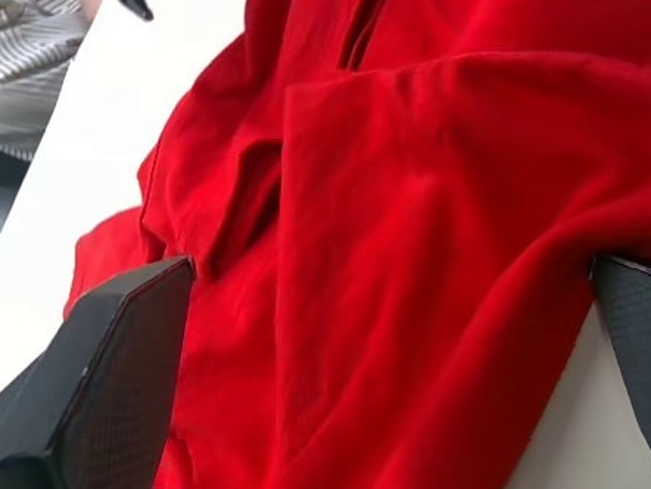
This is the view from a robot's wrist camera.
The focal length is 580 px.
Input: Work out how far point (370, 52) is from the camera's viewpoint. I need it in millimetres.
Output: Looks like 171mm.
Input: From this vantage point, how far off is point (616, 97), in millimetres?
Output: It's about 93mm away.
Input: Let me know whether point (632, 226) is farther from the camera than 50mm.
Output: yes
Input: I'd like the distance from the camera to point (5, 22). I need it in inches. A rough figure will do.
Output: Maybe 39in.
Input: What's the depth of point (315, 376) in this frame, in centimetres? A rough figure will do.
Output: Close to 12cm.
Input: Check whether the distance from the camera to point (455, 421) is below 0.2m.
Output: yes
